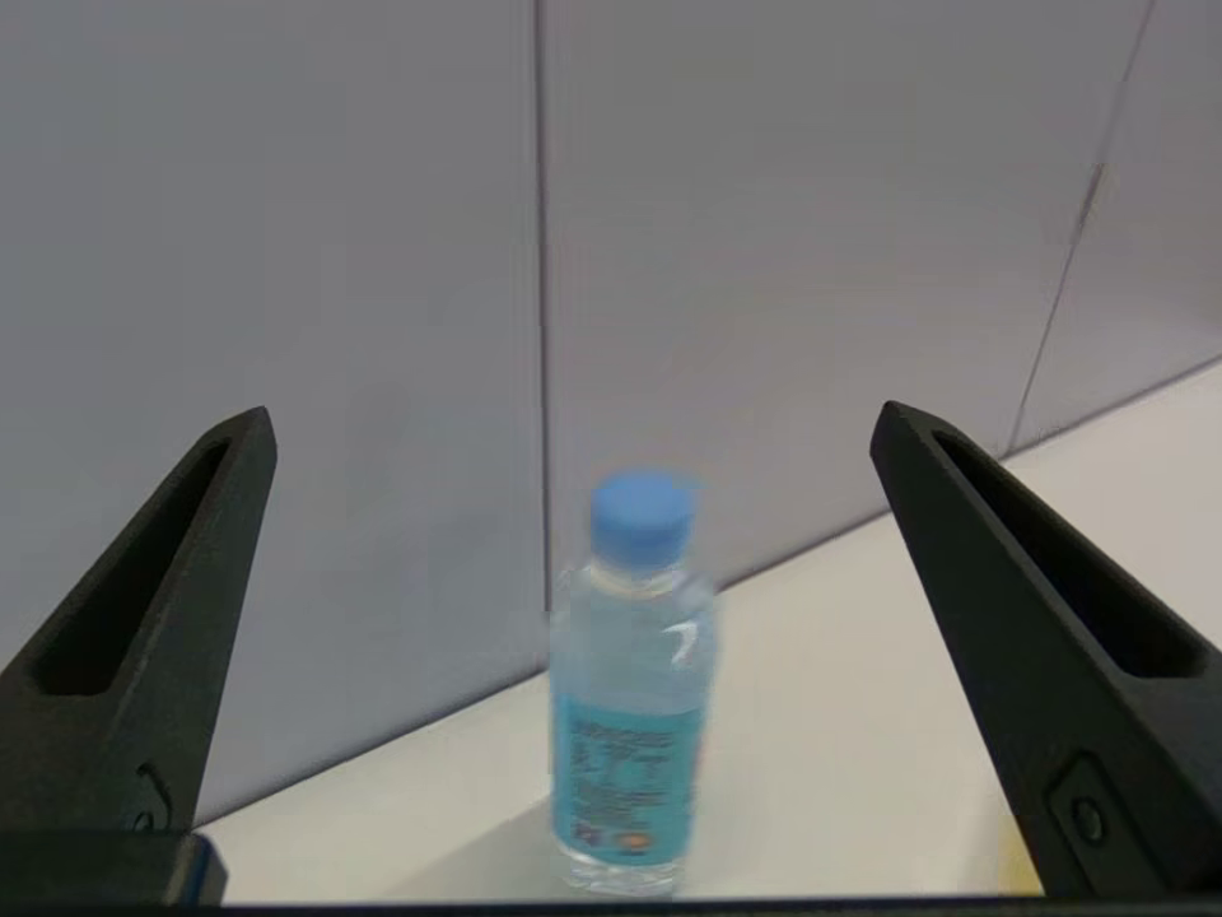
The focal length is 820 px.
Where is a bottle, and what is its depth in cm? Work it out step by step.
Position in the image: (630, 628)
Edge pixels: (550, 683), (709, 683)
Size in pixels = 709 - 550 = 159 px
Real size ≈ 5.4 cm
Distance = focal length × real size / size in pixels = 820 × 5.4 / 159 = 27.8 cm
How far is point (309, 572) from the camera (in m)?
0.34
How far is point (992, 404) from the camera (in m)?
0.57
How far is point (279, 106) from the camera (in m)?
0.26
